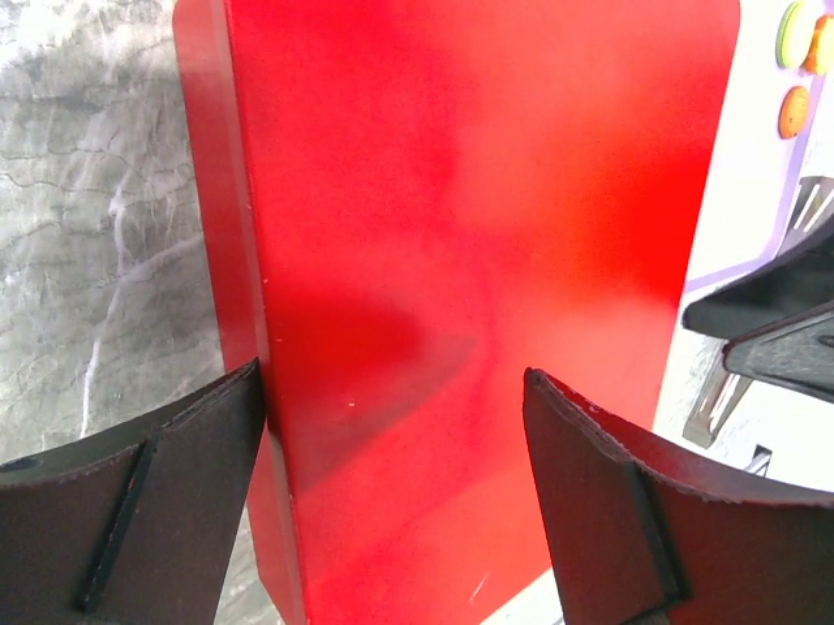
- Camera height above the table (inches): 7.1
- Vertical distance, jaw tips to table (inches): 2.8
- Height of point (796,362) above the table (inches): 5.0
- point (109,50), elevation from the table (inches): 0.0
